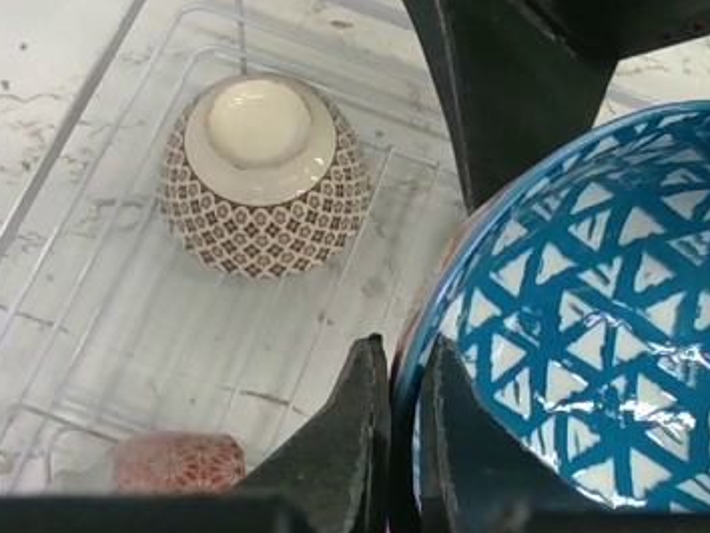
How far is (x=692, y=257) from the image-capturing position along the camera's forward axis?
172mm

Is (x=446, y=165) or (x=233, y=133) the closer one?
(x=233, y=133)

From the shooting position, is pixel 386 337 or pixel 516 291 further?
pixel 386 337

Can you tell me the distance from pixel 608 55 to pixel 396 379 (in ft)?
0.454

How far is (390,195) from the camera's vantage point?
0.466 m

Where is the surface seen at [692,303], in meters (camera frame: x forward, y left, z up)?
(0.176, -0.078, -0.009)

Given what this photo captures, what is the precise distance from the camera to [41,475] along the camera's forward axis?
41.0 cm

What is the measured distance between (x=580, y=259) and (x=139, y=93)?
369 mm

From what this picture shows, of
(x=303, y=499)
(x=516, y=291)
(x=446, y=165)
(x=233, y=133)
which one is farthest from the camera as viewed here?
(x=446, y=165)

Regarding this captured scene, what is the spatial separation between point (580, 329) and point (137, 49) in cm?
38.9

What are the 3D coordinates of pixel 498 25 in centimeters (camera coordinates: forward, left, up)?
(19.6, -3.6, 6.1)

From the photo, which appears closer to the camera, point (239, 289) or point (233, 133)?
point (233, 133)

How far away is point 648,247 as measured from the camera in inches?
6.73

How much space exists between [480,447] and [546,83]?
0.449 ft

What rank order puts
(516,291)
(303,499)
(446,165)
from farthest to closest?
(446,165)
(516,291)
(303,499)

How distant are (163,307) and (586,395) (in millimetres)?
303

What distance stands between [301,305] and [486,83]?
26.5 cm

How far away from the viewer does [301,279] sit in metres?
0.447

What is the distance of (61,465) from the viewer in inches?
16.20

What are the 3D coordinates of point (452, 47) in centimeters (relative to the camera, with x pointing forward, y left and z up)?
(19.0, -2.4, 5.4)

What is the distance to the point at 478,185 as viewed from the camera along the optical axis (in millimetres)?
191

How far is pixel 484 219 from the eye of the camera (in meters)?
0.126

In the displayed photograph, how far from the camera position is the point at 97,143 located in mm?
468
